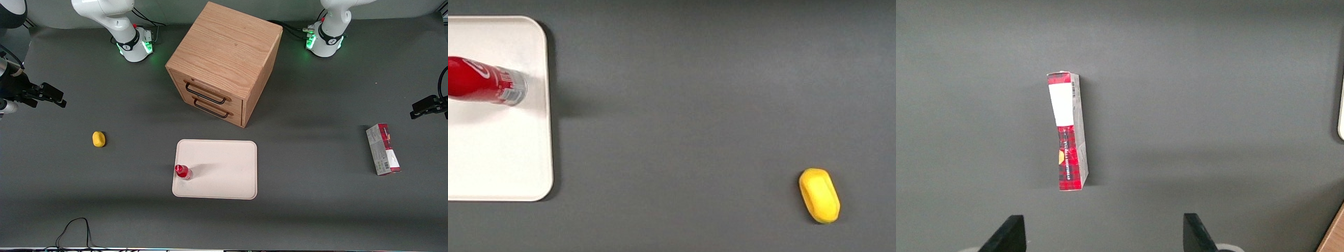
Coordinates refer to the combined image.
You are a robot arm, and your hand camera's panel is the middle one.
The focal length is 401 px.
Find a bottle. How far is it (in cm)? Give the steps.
Location: (465, 78)
Edge pixels: (455, 99), (465, 58)
Apparent span = sqrt((465 - 455)^2 + (99 - 58)^2) = 42 px
Actual span: about 5.1 cm
Distance from the camera = focal length * actual span / apparent span = 401 * 5.1 / 42 = 48.7 cm
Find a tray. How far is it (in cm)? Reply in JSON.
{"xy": [480, 152], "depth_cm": 58.1}
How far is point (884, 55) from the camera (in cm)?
56.4
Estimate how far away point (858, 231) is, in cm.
59.5
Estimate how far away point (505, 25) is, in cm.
55.9
